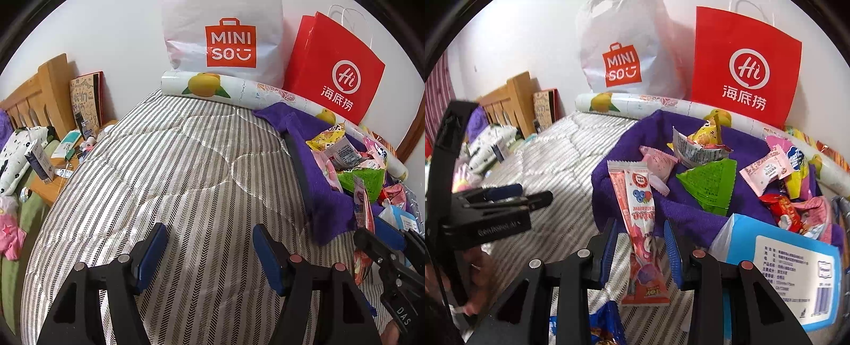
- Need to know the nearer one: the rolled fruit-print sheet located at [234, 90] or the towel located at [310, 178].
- The towel
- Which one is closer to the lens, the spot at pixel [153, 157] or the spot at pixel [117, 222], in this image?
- The spot at pixel [117, 222]
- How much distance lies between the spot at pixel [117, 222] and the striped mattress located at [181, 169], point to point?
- Around 8.0 centimetres
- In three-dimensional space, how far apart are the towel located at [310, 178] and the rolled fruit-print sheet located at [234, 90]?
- Around 20.3 centimetres
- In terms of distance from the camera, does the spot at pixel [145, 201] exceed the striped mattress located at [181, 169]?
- No
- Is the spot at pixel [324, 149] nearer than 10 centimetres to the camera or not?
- No
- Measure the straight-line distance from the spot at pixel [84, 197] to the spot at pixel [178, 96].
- Around 24.7 centimetres
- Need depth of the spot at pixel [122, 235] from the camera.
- Around 11.2 centimetres
